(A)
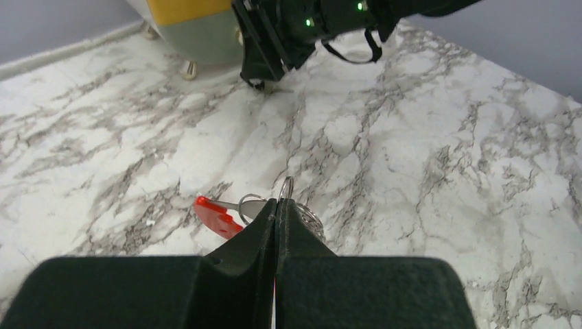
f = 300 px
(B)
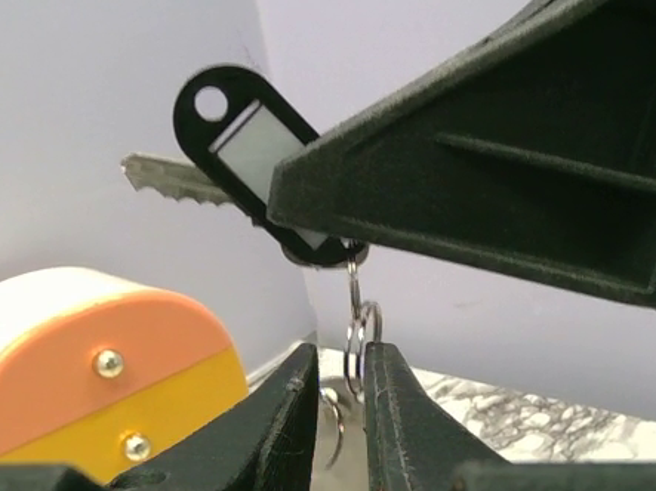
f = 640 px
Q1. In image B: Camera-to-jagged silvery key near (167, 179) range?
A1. 14.0 centimetres

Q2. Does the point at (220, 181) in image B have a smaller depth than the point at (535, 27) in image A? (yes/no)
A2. Yes

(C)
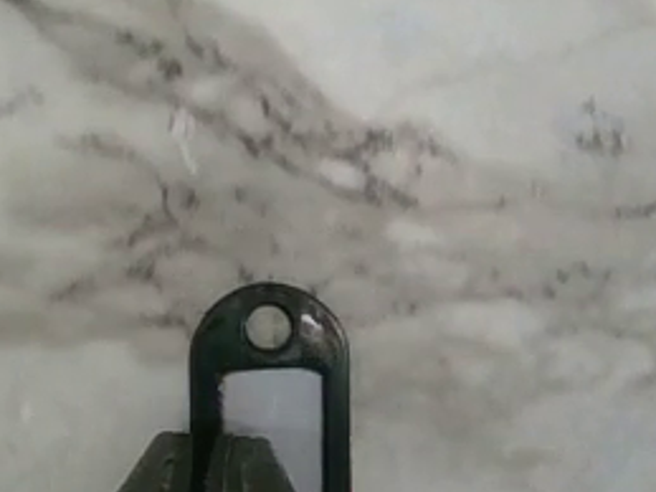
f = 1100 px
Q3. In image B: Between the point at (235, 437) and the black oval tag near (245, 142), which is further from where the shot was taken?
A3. The black oval tag near (245, 142)

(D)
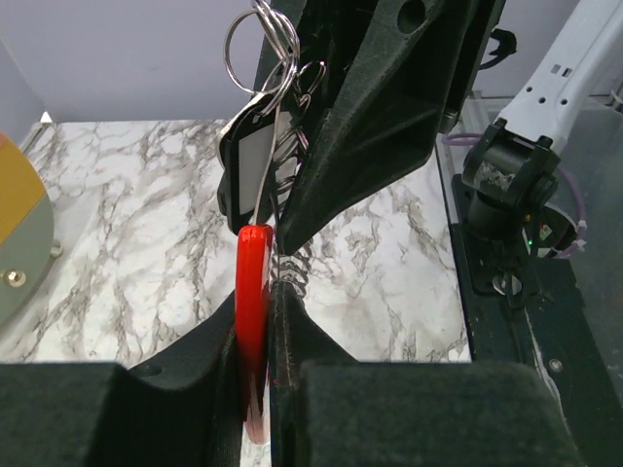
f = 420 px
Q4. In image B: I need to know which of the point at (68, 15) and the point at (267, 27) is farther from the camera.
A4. The point at (267, 27)

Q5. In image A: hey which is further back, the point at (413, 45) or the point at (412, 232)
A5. The point at (413, 45)

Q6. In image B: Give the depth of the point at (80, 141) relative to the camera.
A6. 68.0 centimetres

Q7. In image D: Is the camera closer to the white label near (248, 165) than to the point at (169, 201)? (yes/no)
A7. Yes

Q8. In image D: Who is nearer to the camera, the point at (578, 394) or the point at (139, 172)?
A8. The point at (578, 394)

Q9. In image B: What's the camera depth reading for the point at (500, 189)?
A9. 13.2 centimetres

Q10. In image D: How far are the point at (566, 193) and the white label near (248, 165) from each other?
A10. 56.8 centimetres

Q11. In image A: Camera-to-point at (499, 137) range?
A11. 44.7 centimetres

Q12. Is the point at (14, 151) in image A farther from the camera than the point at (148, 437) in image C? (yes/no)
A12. Yes

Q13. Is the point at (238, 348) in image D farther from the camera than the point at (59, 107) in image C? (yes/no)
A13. No

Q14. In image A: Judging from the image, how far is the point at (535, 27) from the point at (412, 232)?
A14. 51.4 centimetres

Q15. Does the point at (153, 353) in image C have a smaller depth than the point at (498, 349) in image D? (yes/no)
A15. Yes

